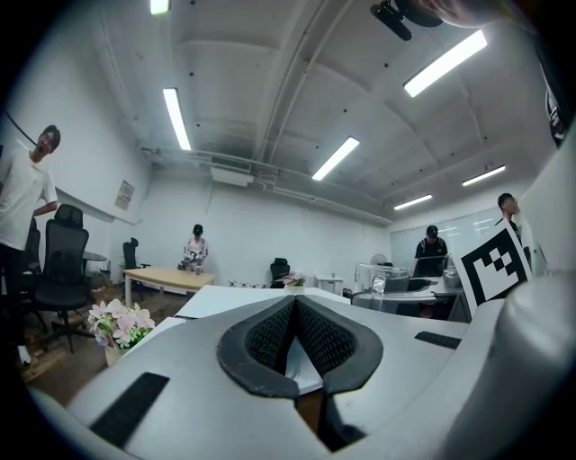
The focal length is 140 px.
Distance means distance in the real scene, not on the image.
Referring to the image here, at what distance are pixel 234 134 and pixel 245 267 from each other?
9.788 feet

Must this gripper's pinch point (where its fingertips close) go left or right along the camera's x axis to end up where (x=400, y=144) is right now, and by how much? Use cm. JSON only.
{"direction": "right", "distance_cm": 252.6}

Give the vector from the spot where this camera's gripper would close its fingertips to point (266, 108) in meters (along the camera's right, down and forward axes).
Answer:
(-0.416, -2.056, 1.681)

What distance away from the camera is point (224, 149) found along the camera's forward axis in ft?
9.27

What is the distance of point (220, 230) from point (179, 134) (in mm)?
2176

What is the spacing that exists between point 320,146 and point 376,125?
4.304 feet

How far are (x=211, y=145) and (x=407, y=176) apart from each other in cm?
557.0

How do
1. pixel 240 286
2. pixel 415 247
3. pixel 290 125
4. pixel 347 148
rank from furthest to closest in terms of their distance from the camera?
1. pixel 415 247
2. pixel 240 286
3. pixel 290 125
4. pixel 347 148

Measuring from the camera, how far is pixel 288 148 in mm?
2974

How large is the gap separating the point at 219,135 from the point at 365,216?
4.92 m

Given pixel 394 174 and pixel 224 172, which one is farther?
pixel 394 174

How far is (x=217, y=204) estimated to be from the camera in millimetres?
3145

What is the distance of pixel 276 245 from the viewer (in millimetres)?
3487

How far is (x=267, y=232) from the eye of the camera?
347.6 cm

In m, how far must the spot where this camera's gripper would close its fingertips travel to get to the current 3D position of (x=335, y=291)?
3.86

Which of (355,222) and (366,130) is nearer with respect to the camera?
(366,130)

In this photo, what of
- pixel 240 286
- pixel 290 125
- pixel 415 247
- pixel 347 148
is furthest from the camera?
pixel 415 247

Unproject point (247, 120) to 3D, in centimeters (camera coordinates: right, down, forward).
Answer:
(-83.5, -208.0, 213.5)

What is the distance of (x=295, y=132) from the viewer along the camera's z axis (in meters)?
2.52

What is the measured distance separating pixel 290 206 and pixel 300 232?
0.80 m

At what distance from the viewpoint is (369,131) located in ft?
7.46

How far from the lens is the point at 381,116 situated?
1.86m

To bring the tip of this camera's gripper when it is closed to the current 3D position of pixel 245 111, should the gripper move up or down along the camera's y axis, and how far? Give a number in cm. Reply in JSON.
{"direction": "up", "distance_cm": 218.1}

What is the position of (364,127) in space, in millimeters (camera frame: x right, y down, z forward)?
(1479, -2091, 2201)

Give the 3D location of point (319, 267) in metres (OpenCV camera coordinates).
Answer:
(0.815, 1.103, 3.786)

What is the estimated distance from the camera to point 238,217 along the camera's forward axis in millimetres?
3275

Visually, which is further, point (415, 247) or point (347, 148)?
point (415, 247)
